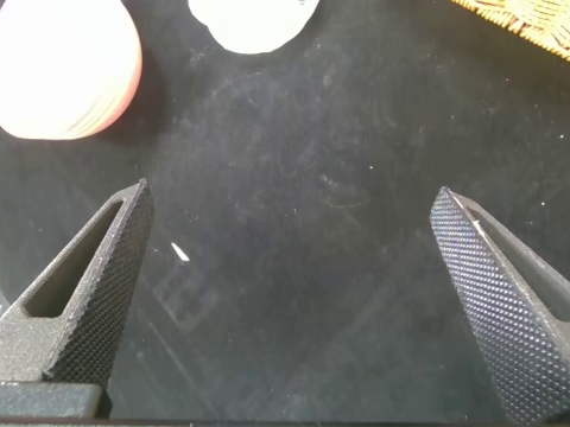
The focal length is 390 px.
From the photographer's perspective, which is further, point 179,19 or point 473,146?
point 179,19

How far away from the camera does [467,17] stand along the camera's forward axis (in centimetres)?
25.4

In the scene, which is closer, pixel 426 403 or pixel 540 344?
pixel 540 344

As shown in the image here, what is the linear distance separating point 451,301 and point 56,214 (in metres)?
0.363

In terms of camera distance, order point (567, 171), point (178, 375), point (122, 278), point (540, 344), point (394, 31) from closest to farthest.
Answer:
point (540, 344)
point (122, 278)
point (567, 171)
point (394, 31)
point (178, 375)

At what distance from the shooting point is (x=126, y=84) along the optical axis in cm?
30.6

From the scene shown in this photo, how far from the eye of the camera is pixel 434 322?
0.794 ft

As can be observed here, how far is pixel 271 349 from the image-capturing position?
0.278m

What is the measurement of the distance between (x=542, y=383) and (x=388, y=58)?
23.9 centimetres

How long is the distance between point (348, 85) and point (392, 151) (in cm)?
5.8

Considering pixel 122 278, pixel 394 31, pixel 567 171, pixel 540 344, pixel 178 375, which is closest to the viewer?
pixel 540 344

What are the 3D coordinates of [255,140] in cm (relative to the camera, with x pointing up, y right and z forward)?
(5.7, -2.3, 30.1)

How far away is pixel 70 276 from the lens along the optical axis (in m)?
0.092

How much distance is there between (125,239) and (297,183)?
187mm

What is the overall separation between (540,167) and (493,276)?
6.78 inches

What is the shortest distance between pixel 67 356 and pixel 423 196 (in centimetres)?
22.5

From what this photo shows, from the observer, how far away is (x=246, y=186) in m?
0.300

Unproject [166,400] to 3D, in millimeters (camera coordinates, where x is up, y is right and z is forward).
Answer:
(-152, -96, 306)

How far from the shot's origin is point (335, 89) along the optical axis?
0.282 meters

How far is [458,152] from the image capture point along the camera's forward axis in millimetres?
247

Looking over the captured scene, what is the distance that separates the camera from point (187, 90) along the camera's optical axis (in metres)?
0.331

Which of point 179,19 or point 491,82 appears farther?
point 179,19

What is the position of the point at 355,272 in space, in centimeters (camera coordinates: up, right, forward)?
(-4.0, 4.7, 26.2)
